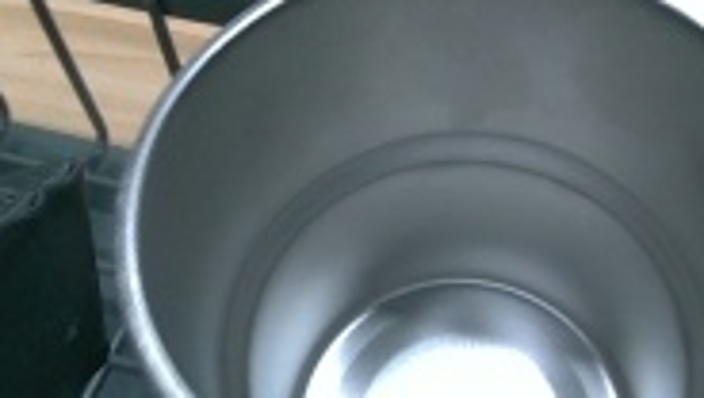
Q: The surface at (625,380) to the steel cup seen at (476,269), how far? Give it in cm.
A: 3.0 cm
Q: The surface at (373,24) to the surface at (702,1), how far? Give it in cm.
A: 20.7 cm
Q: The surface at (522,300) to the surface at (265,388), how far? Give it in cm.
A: 4.5 cm
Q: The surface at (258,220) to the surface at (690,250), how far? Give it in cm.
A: 6.2 cm
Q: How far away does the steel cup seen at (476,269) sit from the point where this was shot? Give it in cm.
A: 14.2 cm
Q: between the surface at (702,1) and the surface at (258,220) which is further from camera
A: the surface at (702,1)
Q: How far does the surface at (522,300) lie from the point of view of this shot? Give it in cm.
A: 14.1 cm
